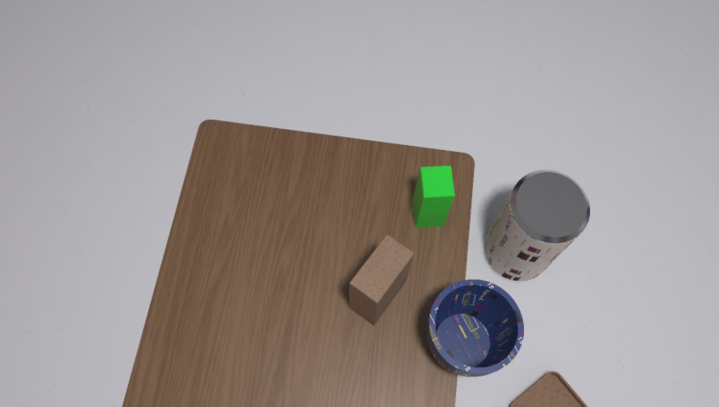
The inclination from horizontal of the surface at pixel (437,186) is 0°.
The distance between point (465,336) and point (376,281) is 12.9 cm.
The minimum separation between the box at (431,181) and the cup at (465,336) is 7.6 cm.
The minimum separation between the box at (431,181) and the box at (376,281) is 5.2 cm.
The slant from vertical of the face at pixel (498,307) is 5°.
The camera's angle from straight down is 22°.
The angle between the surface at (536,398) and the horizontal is 0°.
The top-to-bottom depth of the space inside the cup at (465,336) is 7.2 cm.
